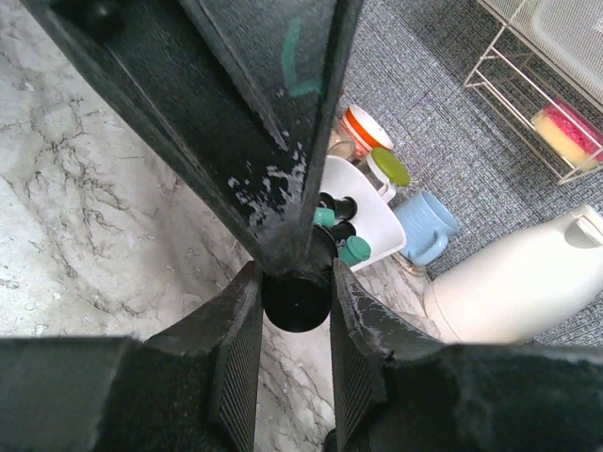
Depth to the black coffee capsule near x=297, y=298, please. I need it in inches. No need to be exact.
Roughly 4 inches.
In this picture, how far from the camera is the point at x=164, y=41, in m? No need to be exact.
Roughly 0.08 metres.
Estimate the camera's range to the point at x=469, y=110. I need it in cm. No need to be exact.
Roughly 65 centimetres.
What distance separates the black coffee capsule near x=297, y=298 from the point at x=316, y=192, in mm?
Roughly 30 millimetres.
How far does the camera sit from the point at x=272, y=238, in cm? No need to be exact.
Roughly 10 centimetres.
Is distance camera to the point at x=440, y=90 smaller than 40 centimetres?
No.
